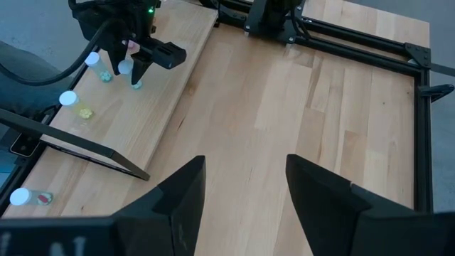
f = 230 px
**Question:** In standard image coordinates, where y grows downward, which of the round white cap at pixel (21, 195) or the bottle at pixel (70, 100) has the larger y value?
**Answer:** The round white cap

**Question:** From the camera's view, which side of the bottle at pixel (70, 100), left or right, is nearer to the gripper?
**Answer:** Right

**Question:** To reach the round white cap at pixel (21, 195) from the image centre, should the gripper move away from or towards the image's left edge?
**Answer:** Towards

